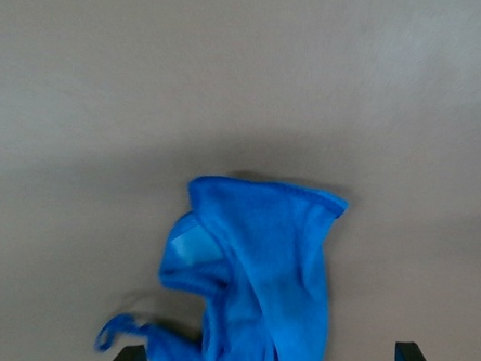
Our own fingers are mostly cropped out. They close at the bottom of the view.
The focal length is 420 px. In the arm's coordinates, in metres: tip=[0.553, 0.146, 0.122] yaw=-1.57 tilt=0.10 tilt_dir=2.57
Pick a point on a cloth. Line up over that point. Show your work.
Cloth: at (247, 248)
Going straight down, the gripper lands at: (289, 261)
Offset right in the picture ≈ -0.025 m
Offset up in the picture ≈ 0.010 m
Picture right, in the arm's axes = (cos(yaw), sin(yaw)) = (cos(-1.57), sin(-1.57)) = (0.001, -1.000)
Picture up, in the arm's axes = (-sin(yaw), cos(yaw)) = (1.000, 0.001)
Move = offset right × picture right + offset up × picture up = -0.025 × (0.001, -1.000) + 0.010 × (1.000, 0.001) = (0.010, 0.025) m
Goal = tip + move = (0.553, 0.146) + (0.010, 0.025) = (0.563, 0.171) m
Distance to move = √(0.010² + 0.025²) = 0.027 m
Already lined up (within 0.02 m)? 0.027 ≥ 0.02, so no
